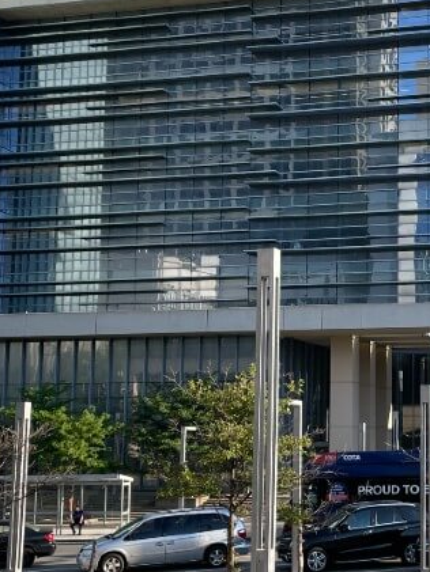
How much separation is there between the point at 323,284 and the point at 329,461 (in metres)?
35.1

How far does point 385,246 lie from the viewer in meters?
75.1

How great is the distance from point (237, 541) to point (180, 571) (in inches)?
121

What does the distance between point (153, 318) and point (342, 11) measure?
99.7 feet

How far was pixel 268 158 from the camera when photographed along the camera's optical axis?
79115 millimetres

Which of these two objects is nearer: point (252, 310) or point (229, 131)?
point (252, 310)

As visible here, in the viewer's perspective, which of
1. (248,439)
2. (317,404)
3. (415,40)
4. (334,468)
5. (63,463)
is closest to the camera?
(248,439)

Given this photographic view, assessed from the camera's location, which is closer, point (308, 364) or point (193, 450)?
point (193, 450)

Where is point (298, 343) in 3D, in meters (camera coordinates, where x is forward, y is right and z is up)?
(58.27, 4.15, -2.83)

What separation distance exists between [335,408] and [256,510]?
42.9 metres

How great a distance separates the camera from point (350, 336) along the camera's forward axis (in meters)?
57.1

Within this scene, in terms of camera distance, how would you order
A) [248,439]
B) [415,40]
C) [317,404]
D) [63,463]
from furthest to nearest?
[415,40] → [317,404] → [63,463] → [248,439]

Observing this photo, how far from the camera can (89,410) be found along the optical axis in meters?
53.7

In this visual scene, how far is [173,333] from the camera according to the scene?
57.2 m

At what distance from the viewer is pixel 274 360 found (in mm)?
14512

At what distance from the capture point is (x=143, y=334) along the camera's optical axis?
190 feet

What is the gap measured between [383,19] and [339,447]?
33.1 meters

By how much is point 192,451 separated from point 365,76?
58.8 metres

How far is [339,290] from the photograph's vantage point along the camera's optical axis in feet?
249

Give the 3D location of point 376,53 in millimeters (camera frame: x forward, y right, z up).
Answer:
(77666, 10651, 15366)

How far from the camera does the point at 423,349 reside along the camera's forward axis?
6856 centimetres

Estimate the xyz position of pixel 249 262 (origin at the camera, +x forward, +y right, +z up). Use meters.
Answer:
(78.10, 2.30, 1.53)
